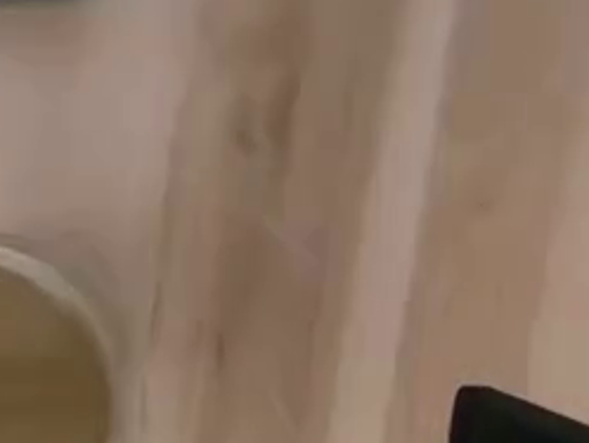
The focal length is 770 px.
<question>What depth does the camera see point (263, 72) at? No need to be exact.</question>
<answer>25 cm</answer>
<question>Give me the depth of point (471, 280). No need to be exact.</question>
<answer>26 cm</answer>
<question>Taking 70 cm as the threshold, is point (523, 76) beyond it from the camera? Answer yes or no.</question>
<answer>No</answer>
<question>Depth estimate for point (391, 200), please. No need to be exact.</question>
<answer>26 cm</answer>
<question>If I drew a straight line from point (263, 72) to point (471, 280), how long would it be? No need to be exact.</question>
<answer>9 cm</answer>
